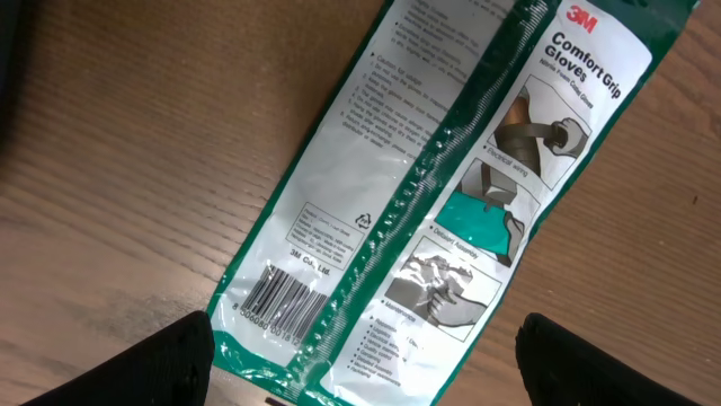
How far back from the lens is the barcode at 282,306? ~19.1 centimeters
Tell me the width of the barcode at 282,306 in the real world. ~3.6 centimeters
